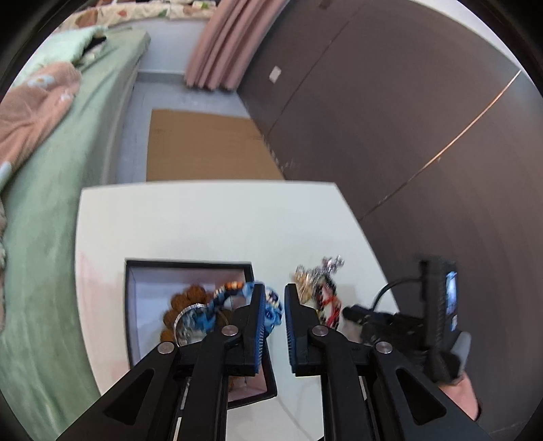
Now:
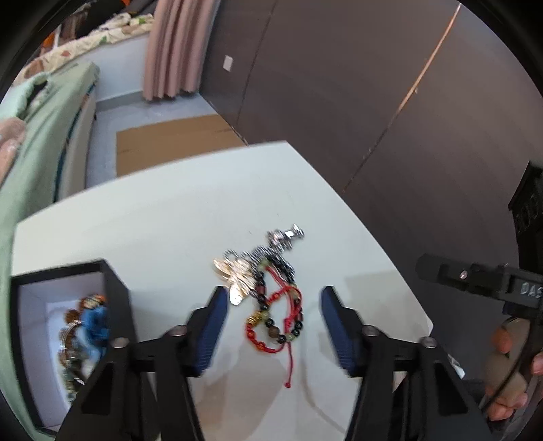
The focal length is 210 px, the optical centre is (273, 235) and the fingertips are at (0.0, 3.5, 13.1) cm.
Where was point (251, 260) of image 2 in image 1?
[314, 276]
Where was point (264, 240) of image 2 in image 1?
[320, 263]
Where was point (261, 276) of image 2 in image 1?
[320, 288]
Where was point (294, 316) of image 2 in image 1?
[334, 317]
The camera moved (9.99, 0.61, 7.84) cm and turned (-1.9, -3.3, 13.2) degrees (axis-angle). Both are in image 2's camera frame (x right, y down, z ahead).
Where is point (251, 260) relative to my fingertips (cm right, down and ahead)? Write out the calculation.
Same point in image 1: (314, 276)
Lens distortion: small
Without the rotation = (314, 276) rotated by (1.9, 3.3, -13.2) degrees = (334, 257)
Shift in x = 334 - 251 = 83 px
Pixels from centre = 334 - 273 = 61 px
Depth = (focal length * move right - pixels from centre * move ahead) / shift = (210 * 9.99 - 61 * 7.84) / 83 = (2097.9 - 478.24) / 83 = 1619.66 / 83 = 19.5 cm
Right of the camera = (x - centre x) * depth / focal length = (251 - 273) * 19.5 / 210 = -2.0 cm
Down from the camera = (y - centre y) * depth / focal length = (260 - 235) * 19.5 / 210 = 2.3 cm
From the fingertips = (right, down, depth) - fingertips = (-2.0, 2.3, 19.5) - (0.0, 3.5, 13.1) = (-2.0, -1.2, 6.4) cm
Would closing now pinch that exact spot? no
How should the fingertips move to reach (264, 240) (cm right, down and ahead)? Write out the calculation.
Same point in image 1: (320, 263)
Lens distortion: small
Without the rotation = (320, 263) rotated by (1.9, 3.3, -13.2) degrees = (337, 243)
Shift in x = 337 - 264 = 73 px
Pixels from centre = 337 - 273 = 64 px
Depth = (focal length * move right - pixels from centre * move ahead) / shift = (210 * 9.99 - 64 * 7.84) / 73 = (2097.9 - 501.76) / 73 = 1596.14 / 73 = 21.9 cm
Right of the camera = (x - centre x) * depth / focal length = (264 - 273) * 21.9 / 210 = -0.9 cm
Down from the camera = (y - centre y) * depth / focal length = (240 - 235) * 21.9 / 210 = 0.5 cm
From the fingertips = (right, down, depth) - fingertips = (-0.9, 0.5, 21.9) - (0.0, 3.5, 13.1) = (-0.9, -3.0, 8.8) cm
Would closing now pinch that exact spot? no
